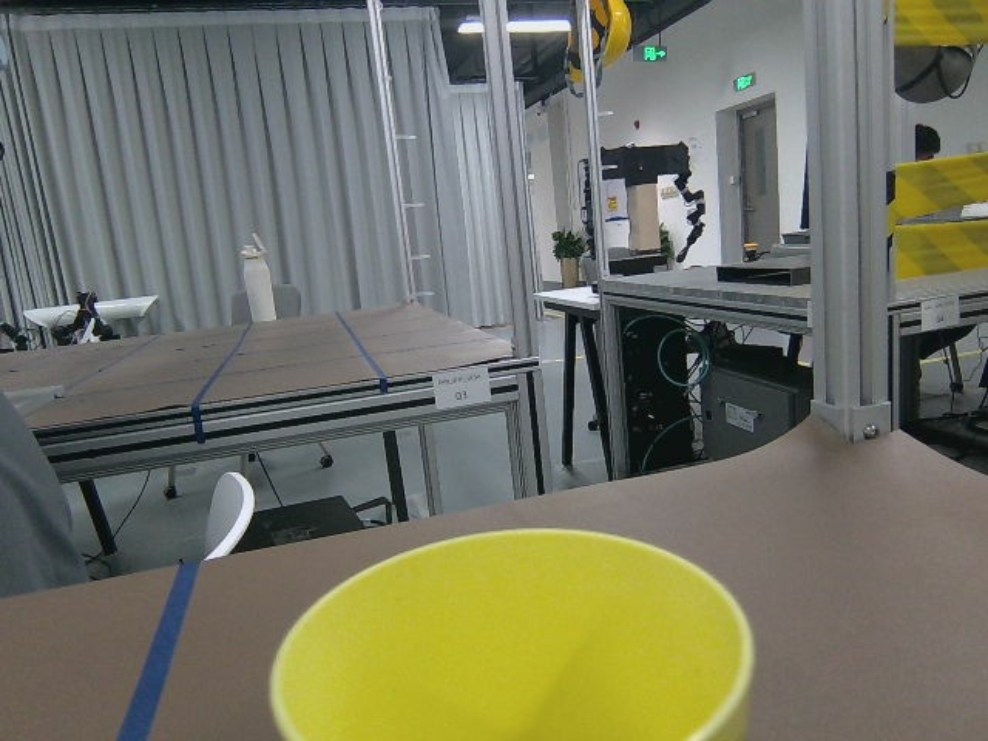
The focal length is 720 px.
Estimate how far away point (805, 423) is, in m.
0.45
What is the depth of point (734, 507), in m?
0.37
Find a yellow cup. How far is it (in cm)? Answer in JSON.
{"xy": [513, 633], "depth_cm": 16.1}
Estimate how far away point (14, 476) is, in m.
0.67
